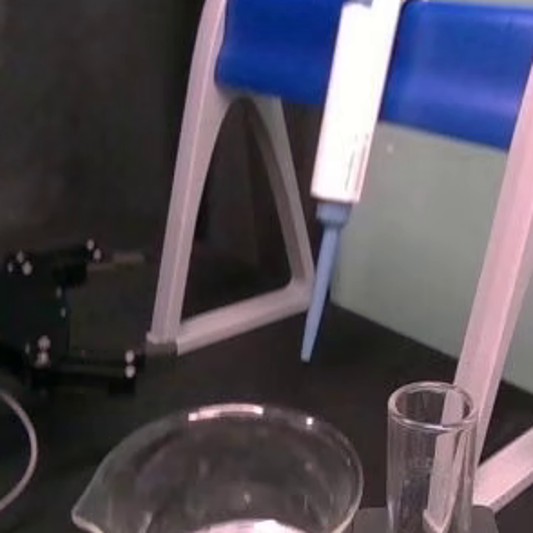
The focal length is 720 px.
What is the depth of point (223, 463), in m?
0.294
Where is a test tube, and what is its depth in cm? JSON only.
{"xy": [432, 414], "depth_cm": 14.5}
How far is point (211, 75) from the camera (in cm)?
50.2
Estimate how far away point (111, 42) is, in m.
0.778
